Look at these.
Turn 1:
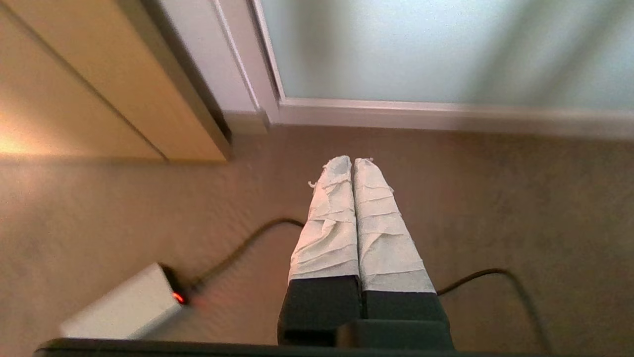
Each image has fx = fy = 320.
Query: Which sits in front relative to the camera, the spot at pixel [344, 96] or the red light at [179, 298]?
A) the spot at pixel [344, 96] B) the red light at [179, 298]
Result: B)
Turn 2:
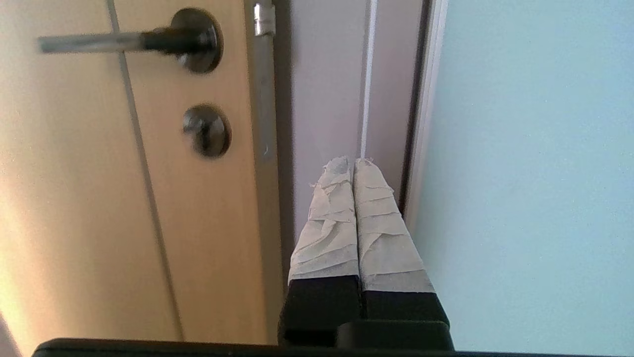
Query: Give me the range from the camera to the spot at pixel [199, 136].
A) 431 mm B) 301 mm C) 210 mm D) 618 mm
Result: B)
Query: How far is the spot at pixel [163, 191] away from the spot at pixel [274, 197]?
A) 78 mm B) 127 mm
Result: B)
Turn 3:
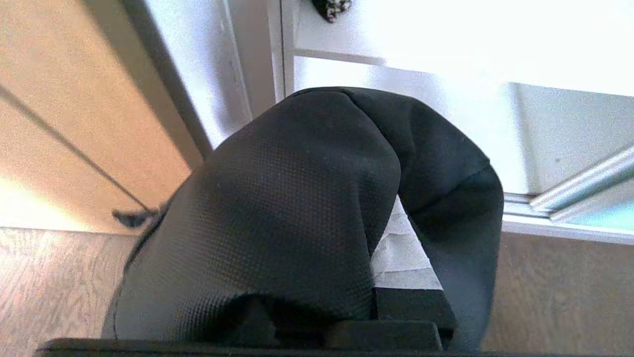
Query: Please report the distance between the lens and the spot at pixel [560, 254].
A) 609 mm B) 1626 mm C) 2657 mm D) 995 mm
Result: D)
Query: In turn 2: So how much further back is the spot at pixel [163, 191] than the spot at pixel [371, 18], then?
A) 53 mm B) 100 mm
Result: A)
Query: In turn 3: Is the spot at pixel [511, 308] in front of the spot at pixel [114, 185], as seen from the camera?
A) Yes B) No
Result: B)
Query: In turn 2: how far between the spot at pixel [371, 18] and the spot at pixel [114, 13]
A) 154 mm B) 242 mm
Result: B)
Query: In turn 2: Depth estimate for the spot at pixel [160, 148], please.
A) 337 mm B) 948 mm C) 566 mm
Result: A)
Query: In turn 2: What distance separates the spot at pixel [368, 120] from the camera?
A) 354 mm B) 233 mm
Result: A)
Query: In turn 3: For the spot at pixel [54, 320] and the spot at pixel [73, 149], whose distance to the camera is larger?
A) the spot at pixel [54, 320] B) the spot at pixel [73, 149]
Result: A)
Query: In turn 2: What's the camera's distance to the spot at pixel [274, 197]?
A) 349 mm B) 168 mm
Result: A)
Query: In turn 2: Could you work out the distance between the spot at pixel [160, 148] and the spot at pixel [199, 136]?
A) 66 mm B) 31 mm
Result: A)
